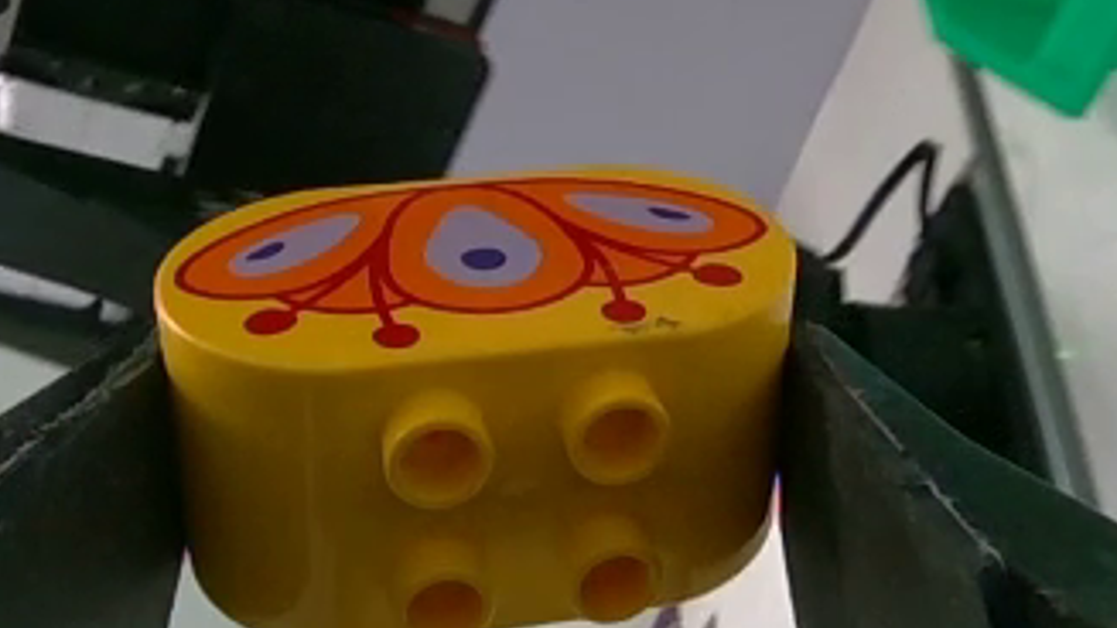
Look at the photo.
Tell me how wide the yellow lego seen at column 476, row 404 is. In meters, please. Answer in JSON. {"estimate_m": 0.056}
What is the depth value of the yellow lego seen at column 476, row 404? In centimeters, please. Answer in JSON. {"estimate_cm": 11.7}
